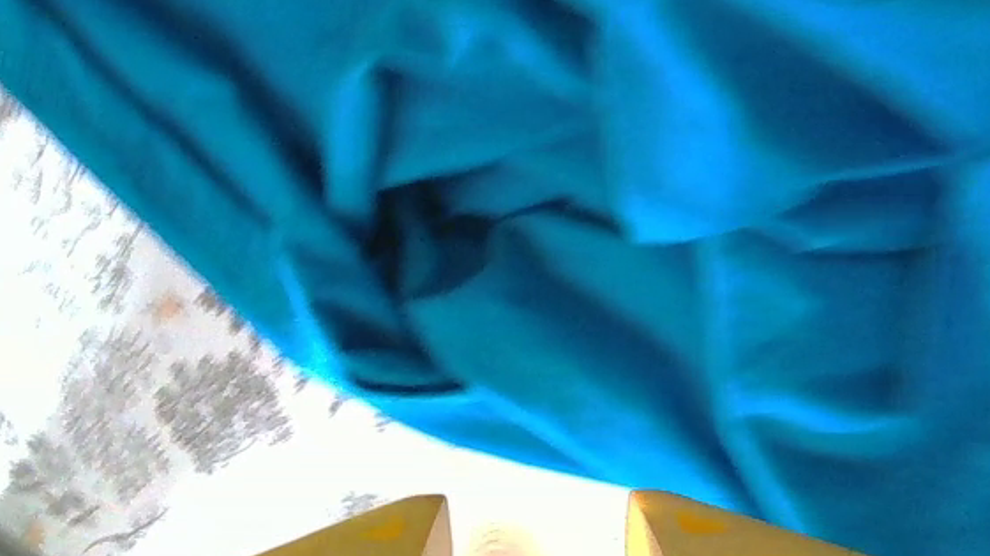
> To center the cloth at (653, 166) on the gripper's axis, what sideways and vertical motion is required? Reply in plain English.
The move is 3.1 cm right and 2.0 cm up.
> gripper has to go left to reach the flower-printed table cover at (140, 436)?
Yep
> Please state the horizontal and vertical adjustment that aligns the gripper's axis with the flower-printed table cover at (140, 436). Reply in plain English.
In the tool frame, pointing the fingers straight at the flower-printed table cover at (140, 436) calls for a shift of 17.9 cm left and 13.3 cm down.
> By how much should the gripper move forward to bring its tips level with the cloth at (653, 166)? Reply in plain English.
Approximately 10.0 cm.
